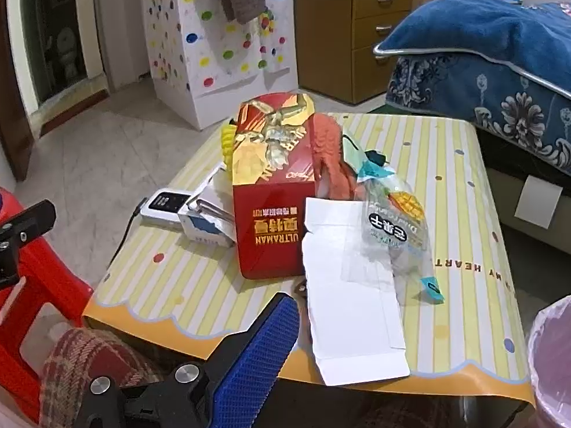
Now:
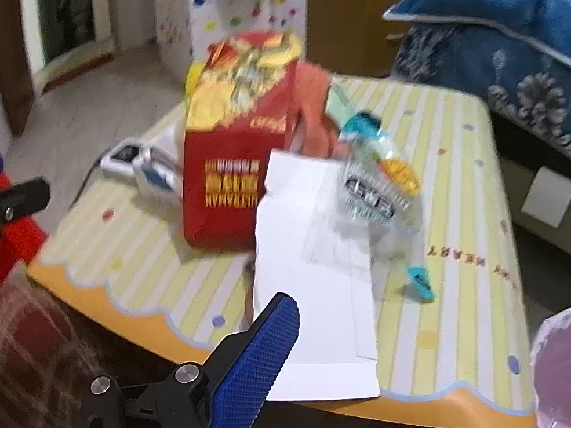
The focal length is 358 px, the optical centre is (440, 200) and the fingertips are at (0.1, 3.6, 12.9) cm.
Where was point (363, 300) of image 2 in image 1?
[390, 306]
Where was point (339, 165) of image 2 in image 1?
[360, 204]
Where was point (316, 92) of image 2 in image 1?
[332, 142]
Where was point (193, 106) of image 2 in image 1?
[235, 165]
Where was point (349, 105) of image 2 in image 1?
[359, 149]
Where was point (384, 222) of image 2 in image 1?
[400, 245]
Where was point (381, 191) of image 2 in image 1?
[395, 221]
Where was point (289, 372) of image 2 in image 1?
[340, 365]
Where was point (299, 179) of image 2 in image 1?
[331, 218]
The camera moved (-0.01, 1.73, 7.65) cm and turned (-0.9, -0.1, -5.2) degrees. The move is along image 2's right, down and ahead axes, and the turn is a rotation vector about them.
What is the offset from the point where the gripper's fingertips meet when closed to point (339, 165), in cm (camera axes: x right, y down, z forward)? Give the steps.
In image 1: (360, 204)
Lens distortion: small
Corrected for the turn = (360, 204) rotated by (0.9, 0.1, 5.2) degrees = (361, 191)
Parallax in y = 191 - 165 = 26 px
Pixels from centre = 191 - 200 = -9 px
Depth = (focal length × move down - pixels from centre × move ahead) / parallax = (358 × 1.73 - (-9) × 7.65) / 26 = (619.34 - (-68.85)) / 26 = 688.19 / 26 = 26.5 cm
Right of the camera ≈ -7.8 cm
Down from the camera ≈ -2.7 cm
From the fingertips = (right, down, depth) - fingertips = (-7.8, -2.7, 26.5) - (0.1, 3.6, 12.9) = (-7.9, -6.3, 13.6) cm
If I closed now, would that point be between the fingertips? no
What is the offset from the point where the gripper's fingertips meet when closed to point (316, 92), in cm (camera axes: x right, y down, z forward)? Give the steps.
In image 1: (332, 142)
Lens distortion: too large to triangulate
Depth by eye ≈ 28.9 cm
Right of the camera ≈ -10.8 cm
Down from the camera ≈ -9.5 cm
From the fingertips = (right, down, depth) - fingertips = (-10.8, -9.5, 28.9) - (0.1, 3.6, 12.9) = (-10.9, -13.1, 16.0) cm
If I closed now, would that point be between the fingertips? no
